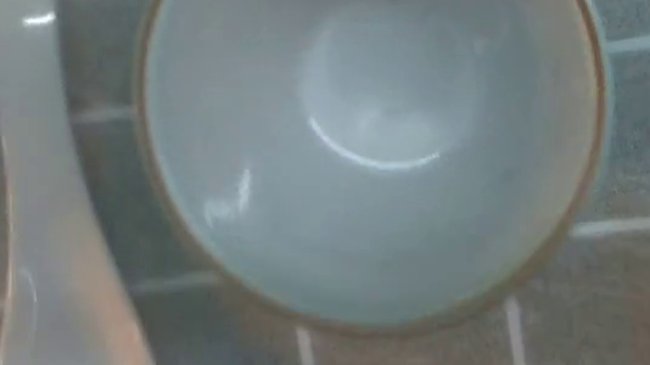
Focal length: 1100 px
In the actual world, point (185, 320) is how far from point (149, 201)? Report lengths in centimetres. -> Approximately 2.9 cm
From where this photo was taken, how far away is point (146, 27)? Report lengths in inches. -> Approximately 9.8 in
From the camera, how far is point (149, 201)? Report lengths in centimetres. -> Approximately 25.6 cm
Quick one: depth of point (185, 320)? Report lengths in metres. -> Approximately 0.258 m
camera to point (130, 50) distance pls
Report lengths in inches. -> Approximately 9.9 in
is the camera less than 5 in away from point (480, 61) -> No
